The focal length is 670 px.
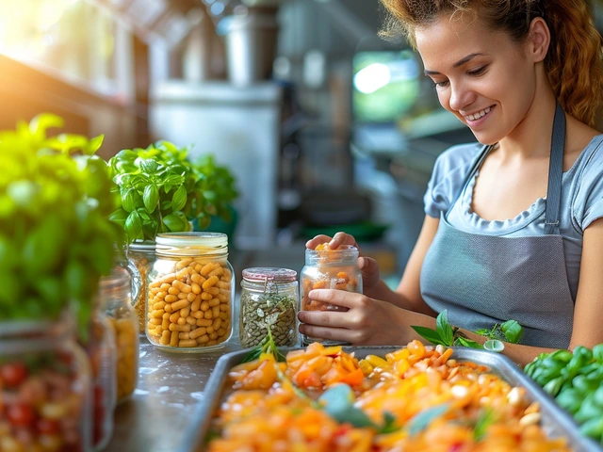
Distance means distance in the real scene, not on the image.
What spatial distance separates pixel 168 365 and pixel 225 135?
333 cm

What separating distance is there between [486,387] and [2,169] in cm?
66

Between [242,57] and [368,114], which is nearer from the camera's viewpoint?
[242,57]

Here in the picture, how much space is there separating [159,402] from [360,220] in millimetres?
3051

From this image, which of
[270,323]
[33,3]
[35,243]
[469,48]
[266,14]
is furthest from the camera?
[266,14]

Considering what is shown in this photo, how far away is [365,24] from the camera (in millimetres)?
11984

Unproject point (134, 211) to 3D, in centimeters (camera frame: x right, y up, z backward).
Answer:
(-31, 3, -125)

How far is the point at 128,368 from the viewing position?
912mm

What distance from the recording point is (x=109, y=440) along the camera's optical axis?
0.79 m

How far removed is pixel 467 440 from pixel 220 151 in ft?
12.5

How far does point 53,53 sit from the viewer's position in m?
3.49

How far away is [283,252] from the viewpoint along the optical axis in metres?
3.18

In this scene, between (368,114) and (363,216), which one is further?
(368,114)

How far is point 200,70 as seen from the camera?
4.62 metres

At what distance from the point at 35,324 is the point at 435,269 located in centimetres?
114

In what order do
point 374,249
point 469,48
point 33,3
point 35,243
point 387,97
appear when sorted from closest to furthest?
point 35,243
point 469,48
point 33,3
point 374,249
point 387,97

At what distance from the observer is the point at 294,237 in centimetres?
407

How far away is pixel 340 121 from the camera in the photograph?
11.6 meters

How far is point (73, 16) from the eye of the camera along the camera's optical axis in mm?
3699

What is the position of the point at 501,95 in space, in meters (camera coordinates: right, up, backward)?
(0.43, 0.28, -1.43)

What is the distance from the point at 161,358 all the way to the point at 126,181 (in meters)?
0.34

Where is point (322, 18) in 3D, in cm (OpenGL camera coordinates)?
(40, 389, -1252)

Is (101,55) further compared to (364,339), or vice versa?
(101,55)
